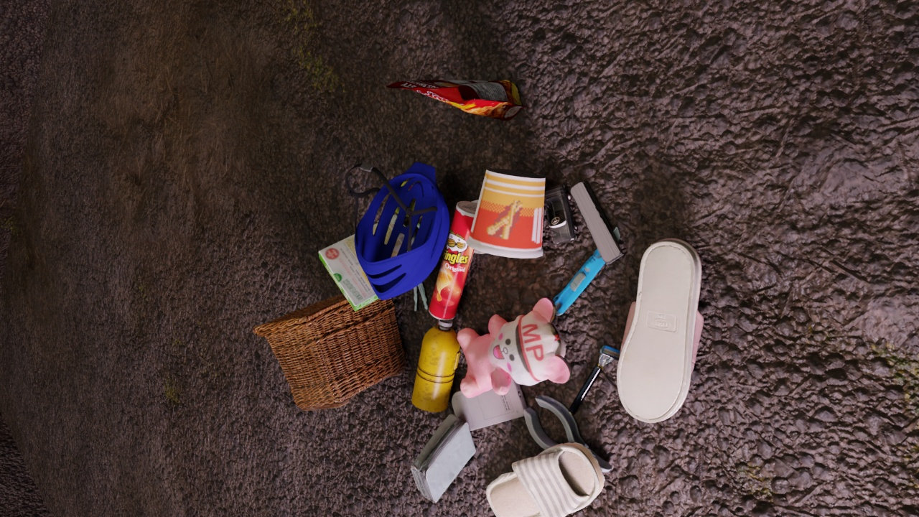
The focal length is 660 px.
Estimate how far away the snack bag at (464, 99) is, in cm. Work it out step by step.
Opposite edges: (387, 87), (517, 88)
Real span ≈ 20.5 cm
Span in pixels = sqrt((517 - 387)^2 + (88 - 87)^2) = 130 px
Depth = focal length * real span / span in pixels = 660 * 20.5 / 130 = 104.1 cm
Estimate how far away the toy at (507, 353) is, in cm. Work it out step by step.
Opposite edges: (460, 390), (567, 364)
Real span ≈ 18.1 cm
Span in pixels = sqrt((567 - 460)^2 + (390 - 364)^2) = 110 px
Depth = focal length * real span / span in pixels = 660 * 18.1 / 110 = 108.6 cm
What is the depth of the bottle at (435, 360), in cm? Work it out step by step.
Opposite edges: (447, 321), (429, 412)
Real span ≈ 17.1 cm
Span in pixels = sqrt((447 - 429)^2 + (412 - 321)^2) = 93 px
Depth = focal length * real span / span in pixels = 660 * 17.1 / 93 = 121.4 cm
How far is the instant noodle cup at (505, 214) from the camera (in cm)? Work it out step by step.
Opposite edges: (505, 172), (505, 257)
Real span ≈ 13.4 cm
Span in pixels = 257 - 172 = 85 px
Depth = focal length * real span / span in pixels = 660 * 13.4 / 85 = 104.0 cm
